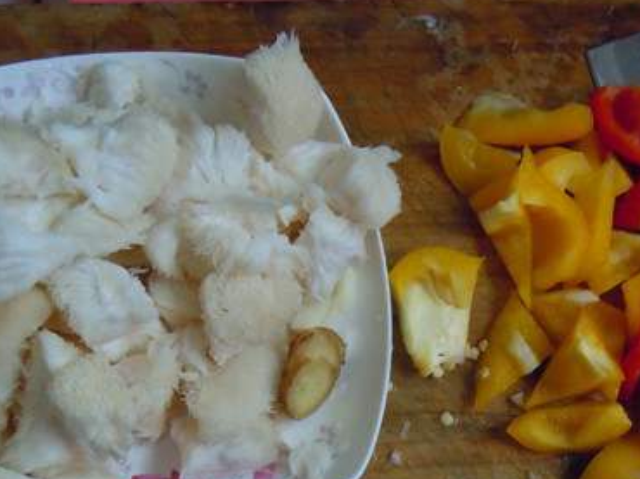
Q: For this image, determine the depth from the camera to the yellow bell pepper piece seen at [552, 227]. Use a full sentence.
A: The yellow bell pepper piece seen at [552, 227] appears at a camera distance of 45.1 centimetres.
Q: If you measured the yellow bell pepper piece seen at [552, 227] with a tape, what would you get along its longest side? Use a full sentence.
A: The actual length of the yellow bell pepper piece seen at [552, 227] is close to 5.9 centimetres.
